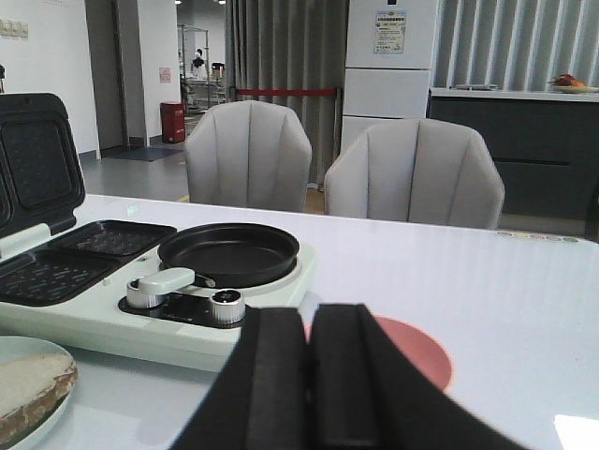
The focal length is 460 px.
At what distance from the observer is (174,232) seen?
644mm

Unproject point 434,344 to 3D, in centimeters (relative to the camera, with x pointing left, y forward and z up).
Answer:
(-12.0, 40.2, -11.3)

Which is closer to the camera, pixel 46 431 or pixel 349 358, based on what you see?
pixel 349 358

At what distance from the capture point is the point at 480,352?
0.489 meters

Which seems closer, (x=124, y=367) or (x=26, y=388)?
(x=26, y=388)

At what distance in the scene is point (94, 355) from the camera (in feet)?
1.501

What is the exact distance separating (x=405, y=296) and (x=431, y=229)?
0.299 m

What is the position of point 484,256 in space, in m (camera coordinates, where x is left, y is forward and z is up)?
(-0.302, 0.748, -0.068)

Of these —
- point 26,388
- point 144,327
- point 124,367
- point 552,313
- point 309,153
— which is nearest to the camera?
point 26,388

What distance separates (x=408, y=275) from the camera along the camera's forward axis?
2.209 ft

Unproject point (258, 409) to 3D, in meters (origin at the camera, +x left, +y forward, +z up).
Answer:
(0.006, 0.077, -0.032)

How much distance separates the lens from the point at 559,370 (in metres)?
0.461

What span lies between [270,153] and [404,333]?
1.454 m

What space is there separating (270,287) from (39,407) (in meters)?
0.225

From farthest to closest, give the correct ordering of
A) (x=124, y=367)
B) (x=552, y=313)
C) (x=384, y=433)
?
(x=552, y=313)
(x=124, y=367)
(x=384, y=433)

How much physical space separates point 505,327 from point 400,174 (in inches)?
33.38

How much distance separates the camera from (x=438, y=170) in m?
1.304

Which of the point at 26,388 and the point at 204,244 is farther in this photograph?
the point at 204,244

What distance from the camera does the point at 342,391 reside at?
8.3 cm

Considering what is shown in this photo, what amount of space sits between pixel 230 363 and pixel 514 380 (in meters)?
0.442

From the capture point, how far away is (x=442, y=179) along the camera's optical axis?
129.5 centimetres

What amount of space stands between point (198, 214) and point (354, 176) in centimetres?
55.0

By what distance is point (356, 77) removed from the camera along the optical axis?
3.191m
